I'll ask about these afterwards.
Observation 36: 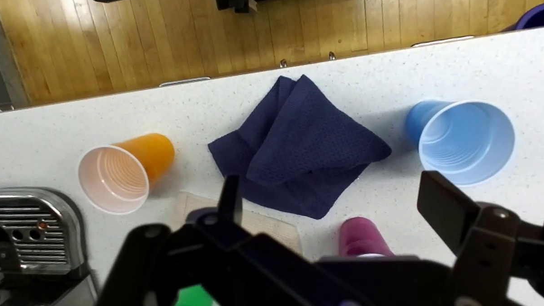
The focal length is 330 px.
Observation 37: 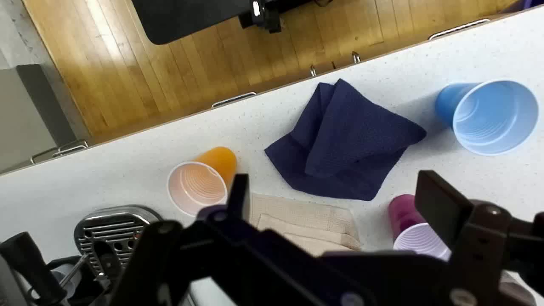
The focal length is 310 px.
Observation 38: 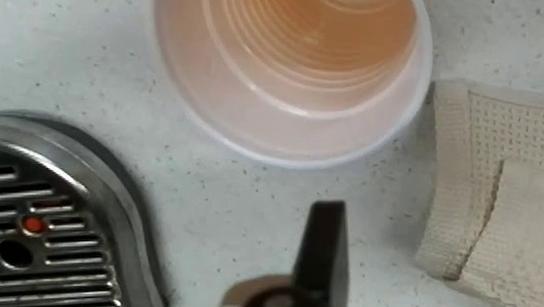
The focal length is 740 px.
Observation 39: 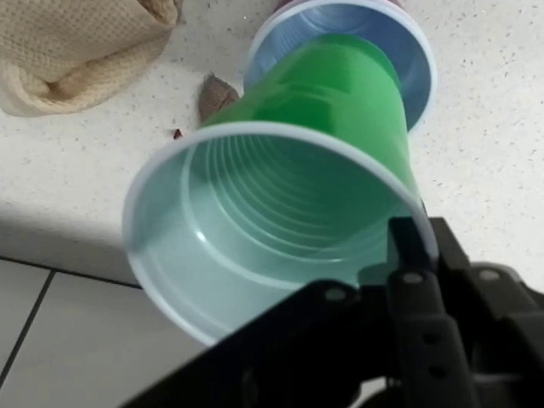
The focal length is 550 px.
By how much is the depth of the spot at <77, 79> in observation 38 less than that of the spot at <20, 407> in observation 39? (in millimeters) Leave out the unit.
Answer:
91
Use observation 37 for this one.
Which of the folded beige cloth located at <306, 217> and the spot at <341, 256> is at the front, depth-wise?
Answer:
spot at <341, 256>
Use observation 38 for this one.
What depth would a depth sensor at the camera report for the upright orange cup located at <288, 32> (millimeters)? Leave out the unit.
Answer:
317
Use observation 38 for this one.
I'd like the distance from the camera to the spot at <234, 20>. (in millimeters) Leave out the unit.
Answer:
290
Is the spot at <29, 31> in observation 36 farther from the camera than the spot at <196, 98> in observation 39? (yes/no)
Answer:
Yes
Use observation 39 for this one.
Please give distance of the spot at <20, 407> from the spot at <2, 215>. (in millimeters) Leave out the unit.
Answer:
179
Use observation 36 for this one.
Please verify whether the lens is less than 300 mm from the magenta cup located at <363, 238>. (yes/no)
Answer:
No
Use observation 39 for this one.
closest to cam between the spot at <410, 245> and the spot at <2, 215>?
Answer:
spot at <410, 245>
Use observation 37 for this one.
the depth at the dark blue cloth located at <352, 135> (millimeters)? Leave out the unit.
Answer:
459
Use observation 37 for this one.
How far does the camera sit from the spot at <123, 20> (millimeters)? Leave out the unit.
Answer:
1359
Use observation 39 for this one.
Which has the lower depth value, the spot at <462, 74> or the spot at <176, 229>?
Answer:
spot at <176, 229>
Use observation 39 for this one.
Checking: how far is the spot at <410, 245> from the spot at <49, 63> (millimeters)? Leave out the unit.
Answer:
296
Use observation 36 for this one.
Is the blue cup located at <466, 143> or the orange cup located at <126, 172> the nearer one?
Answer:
blue cup
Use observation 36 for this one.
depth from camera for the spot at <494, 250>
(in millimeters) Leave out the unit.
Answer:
90
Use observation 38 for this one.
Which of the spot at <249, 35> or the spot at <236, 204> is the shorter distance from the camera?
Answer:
spot at <249, 35>
